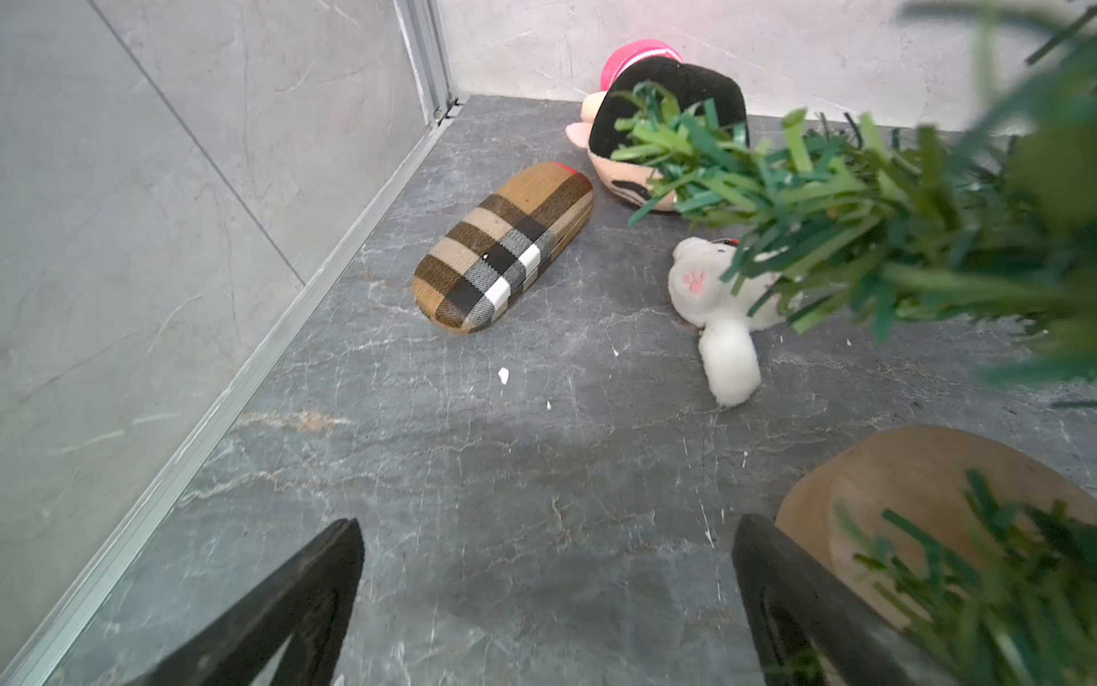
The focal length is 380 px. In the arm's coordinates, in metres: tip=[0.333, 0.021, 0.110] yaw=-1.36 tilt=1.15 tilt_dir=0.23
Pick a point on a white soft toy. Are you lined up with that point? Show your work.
White soft toy: at (703, 298)
Going straight down, the gripper lands at: (557, 596)
Error right in the picture ~ 0.086 m
Error up in the picture ~ 0.132 m
Picture right, in the arm's axes = (cos(yaw), sin(yaw)) = (cos(-1.36), sin(-1.36)) = (0.209, -0.978)
Picture up, in the arm's axes = (-sin(yaw), cos(yaw)) = (0.978, 0.209)
Move = error right * picture right + error up * picture up = 0.086 * (0.209, -0.978) + 0.132 * (0.978, 0.209) = (0.147, -0.057) m
Target = tip + move = (0.333, 0.021) + (0.147, -0.057) = (0.480, -0.036) m
Length of the move = sqrt(0.147**2 + (-0.057)**2) = 0.158 m
Lined up (within 0.02 m)? 0.158 >= 0.02, so no
